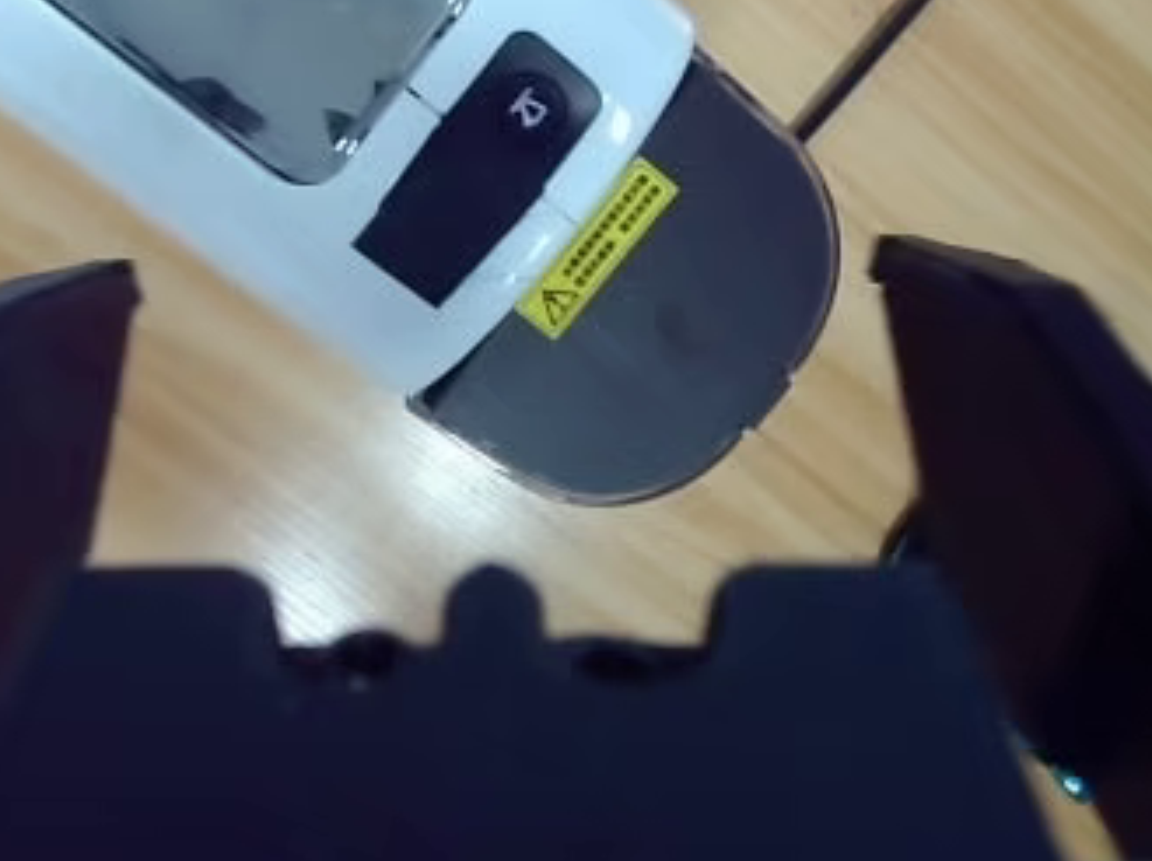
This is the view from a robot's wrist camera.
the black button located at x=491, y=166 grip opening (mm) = 20
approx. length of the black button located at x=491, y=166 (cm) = 4.8
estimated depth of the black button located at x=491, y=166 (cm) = 17.8
